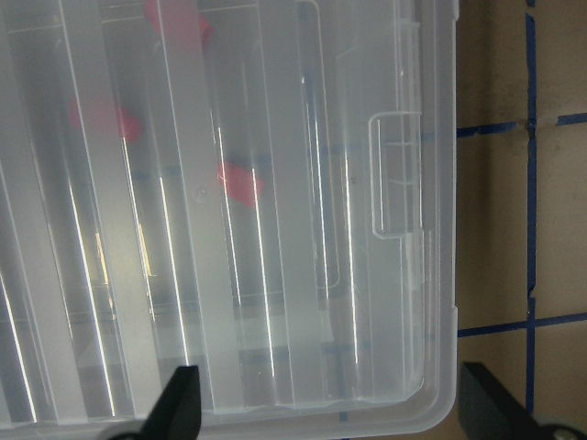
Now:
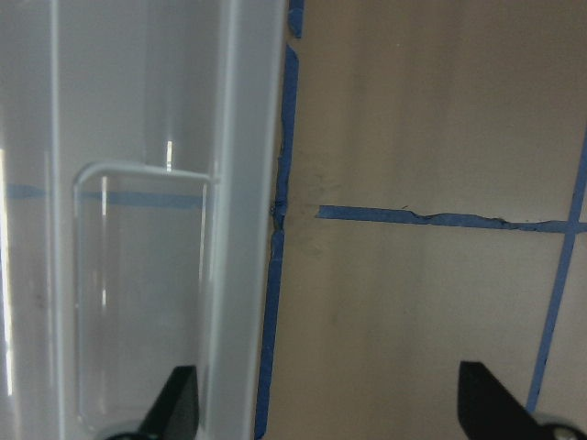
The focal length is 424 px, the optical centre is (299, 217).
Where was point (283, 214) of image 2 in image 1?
[534, 127]
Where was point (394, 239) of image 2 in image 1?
out of view
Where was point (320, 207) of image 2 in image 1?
[558, 118]
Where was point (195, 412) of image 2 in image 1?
on the gripper
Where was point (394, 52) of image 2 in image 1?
out of view
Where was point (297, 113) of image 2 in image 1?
[537, 56]
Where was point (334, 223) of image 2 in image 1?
[569, 127]
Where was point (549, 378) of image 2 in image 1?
out of view
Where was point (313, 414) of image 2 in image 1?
[567, 267]
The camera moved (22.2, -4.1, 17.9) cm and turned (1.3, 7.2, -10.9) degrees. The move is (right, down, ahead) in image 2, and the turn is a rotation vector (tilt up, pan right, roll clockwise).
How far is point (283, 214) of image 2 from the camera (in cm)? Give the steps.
Same point in image 1: (534, 127)
Lens distortion: small
Corrected for the turn = (534, 127) rotated by (-1.3, -7.2, 10.9) degrees = (479, 180)
Disparity in x = 479 - 283 = 196 px
Pixels from centre = 479 - 299 = 180 px
Depth = (focal length * move right - pixels from centre * move ahead) / disparity = (424 * 22.2 - 180 * 17.9) / 196 = (9412.8 - 3222) / 196 = 6190.8 / 196 = 31.6 cm
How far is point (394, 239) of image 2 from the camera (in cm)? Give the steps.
Same point in image 1: out of view, so can't triangulate
Depth ~ 32.9 cm
